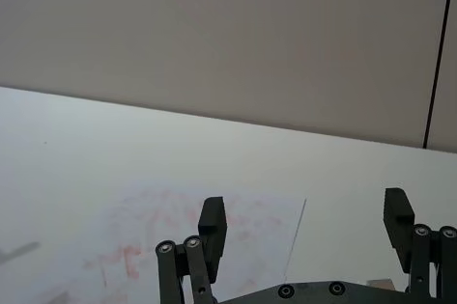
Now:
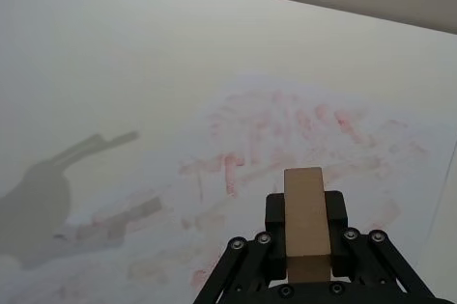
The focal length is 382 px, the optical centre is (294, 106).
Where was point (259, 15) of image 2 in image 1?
[148, 127]
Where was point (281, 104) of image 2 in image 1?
[170, 200]
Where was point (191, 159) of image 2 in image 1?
[94, 256]
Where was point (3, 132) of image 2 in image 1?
out of view
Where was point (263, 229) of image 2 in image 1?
[159, 299]
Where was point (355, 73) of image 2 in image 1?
[228, 169]
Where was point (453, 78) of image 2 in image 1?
[301, 165]
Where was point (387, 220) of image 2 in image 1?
[253, 275]
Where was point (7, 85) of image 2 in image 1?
out of view
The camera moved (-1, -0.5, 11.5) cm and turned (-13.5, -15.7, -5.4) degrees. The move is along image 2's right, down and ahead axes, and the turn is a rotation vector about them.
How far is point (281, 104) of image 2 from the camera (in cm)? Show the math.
Match in image 1: (170, 200)
Lens distortion: small
Without the rotation = (170, 200) rotated by (13.5, 15.7, 5.4) degrees = (277, 99)
Disparity in y = 99 - 104 = -5 px, too small to triangulate
Depth ≈ 33.9 cm
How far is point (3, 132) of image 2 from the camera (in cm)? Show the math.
Match in image 1: out of view, so can't triangulate
Depth ≈ 32.6 cm
